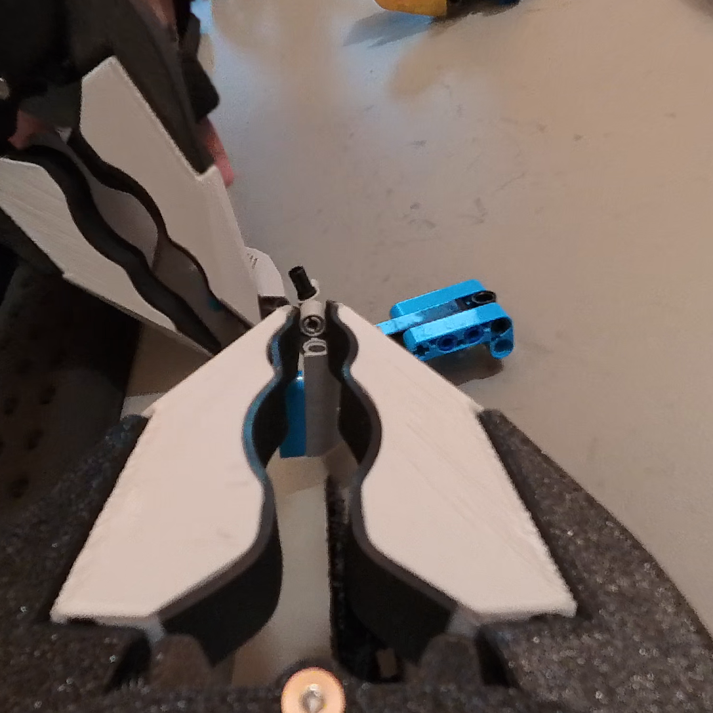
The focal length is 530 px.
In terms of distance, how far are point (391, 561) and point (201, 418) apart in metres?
0.042

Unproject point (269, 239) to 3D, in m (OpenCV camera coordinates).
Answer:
(-0.044, -0.056, 0.252)

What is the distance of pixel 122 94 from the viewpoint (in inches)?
6.15

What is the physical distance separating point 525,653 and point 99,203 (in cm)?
21.6

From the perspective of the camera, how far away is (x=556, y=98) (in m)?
0.221

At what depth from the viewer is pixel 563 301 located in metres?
0.175

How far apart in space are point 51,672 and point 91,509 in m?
0.023

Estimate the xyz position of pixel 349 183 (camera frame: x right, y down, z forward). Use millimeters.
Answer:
(-5, -80, 248)

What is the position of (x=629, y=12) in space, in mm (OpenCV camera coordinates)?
(110, -141, 229)

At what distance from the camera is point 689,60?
203mm

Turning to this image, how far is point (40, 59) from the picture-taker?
0.148 m

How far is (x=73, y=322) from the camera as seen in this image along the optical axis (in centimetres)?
25.0

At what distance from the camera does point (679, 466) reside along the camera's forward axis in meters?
0.139

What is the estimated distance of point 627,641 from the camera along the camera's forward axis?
6.2 cm

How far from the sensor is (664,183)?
0.595 ft
